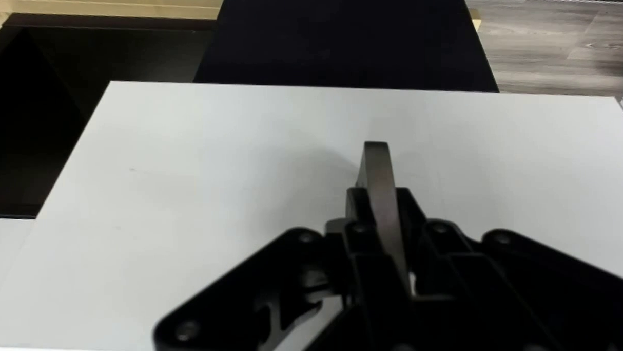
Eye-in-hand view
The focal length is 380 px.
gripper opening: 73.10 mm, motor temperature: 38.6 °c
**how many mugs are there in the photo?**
there are no mugs in the photo.

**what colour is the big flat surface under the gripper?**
the flat surface is white.

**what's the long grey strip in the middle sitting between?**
it's between the jaws of the gripper.

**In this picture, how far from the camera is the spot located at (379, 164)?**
Roughly 6.5 inches.

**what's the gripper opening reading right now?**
73.10 mm

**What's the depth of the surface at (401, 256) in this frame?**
Roughly 5.3 inches.

